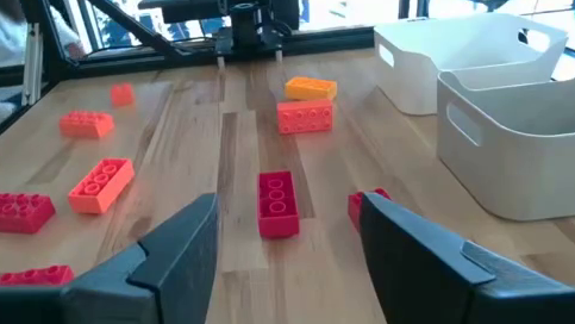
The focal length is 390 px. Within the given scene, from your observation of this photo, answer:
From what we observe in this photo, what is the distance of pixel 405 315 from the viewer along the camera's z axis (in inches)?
3.33

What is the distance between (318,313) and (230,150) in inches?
8.79

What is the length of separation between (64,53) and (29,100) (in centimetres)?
12.3

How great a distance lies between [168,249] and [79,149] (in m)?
0.449

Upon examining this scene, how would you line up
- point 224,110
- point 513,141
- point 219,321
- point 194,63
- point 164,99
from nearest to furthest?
point 219,321
point 513,141
point 224,110
point 164,99
point 194,63

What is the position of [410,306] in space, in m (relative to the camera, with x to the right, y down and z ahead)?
(0.025, 0.029, 0.082)

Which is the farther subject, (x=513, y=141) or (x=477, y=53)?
(x=477, y=53)

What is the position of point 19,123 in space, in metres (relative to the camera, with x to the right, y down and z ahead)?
(-0.396, -0.057, 0.534)

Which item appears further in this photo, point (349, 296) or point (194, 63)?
point (194, 63)

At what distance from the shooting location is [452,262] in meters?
0.070

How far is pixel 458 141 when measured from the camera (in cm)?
35.0

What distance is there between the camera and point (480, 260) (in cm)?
7.1

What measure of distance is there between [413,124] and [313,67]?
242mm

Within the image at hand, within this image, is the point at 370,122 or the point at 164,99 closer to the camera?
the point at 370,122

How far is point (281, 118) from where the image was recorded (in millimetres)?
449

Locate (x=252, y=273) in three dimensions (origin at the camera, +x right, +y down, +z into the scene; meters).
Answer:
(-0.026, 0.081, 0.284)

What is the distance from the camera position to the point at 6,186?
1.287ft

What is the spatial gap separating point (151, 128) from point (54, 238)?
204 mm

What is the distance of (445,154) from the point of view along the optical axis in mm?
386

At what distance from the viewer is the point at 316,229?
0.319m

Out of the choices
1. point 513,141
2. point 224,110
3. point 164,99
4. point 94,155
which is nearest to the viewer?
point 513,141

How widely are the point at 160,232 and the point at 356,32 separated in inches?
28.97

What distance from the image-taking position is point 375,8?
3.497 m
